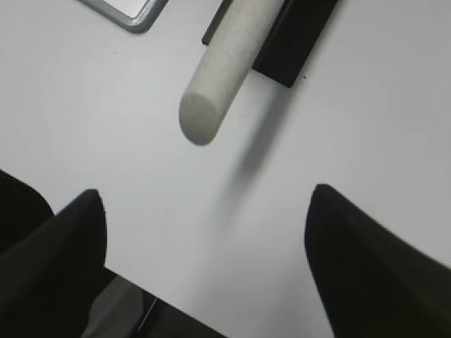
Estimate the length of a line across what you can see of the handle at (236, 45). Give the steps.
Real size ~ 1.9 cm
Endpoints: (215, 34), (256, 55)
Apparent size = sqrt((256 - 215)**2 + (55 - 34)**2) = 46 px
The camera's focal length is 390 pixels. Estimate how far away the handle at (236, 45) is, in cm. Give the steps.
Depth = focal length * real size / apparent size = 390 * 1.9 / 46 = 16.1 cm
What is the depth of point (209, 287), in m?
0.287
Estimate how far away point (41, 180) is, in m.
0.294
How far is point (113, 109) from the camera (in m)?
0.298
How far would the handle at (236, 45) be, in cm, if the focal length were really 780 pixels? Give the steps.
Depth = focal length * real size / apparent size = 780 * 1.9 / 46 = 32.2 cm
